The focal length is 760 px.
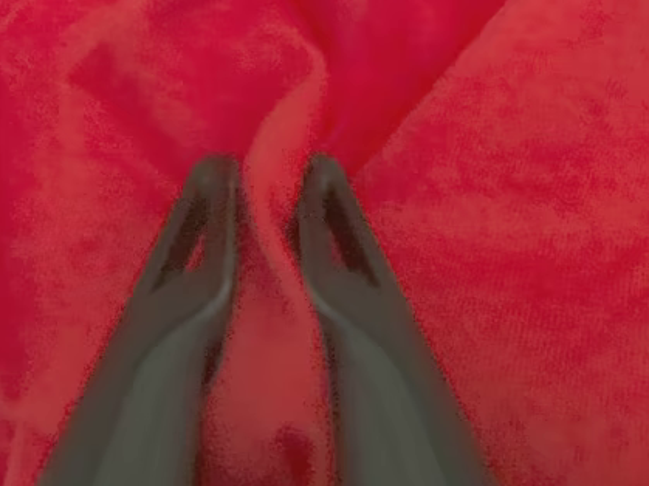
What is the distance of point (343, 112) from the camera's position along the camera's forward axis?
0.362 ft

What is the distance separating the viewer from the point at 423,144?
105mm

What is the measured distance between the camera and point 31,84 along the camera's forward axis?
4.11 inches

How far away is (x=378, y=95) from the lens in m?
0.112

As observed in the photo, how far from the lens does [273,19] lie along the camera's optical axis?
106mm

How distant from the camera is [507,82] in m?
0.105

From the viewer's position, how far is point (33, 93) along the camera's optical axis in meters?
0.104

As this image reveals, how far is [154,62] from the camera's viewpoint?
0.104 m

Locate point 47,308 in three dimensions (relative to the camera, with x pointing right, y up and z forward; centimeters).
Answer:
(-3.9, -0.9, 10.4)

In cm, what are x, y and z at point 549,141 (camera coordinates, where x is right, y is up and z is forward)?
(3.0, 1.4, 10.6)

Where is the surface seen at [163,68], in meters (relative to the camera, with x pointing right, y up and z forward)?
(-0.023, 0.025, 0.104)

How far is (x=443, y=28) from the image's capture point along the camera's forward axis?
112 mm
